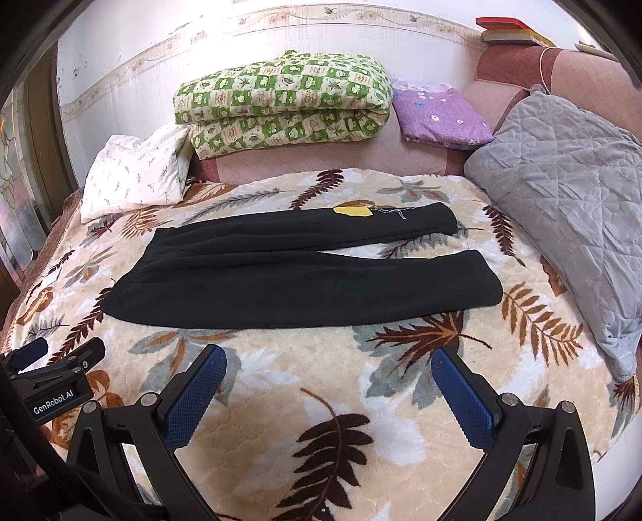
How far back from the lens is point column 299, row 464?
A. 0.229 m
B. 0.151 m
C. 0.100 m
Answer:
B.
Could you figure out which of point column 256, row 308 and point column 222, row 175 is farther away?
A. point column 256, row 308
B. point column 222, row 175
Answer:
B.
Compute the depth of point column 334, row 256 in camera coordinates.
A. 0.198 m
B. 0.570 m
C. 0.336 m
Answer:
C.
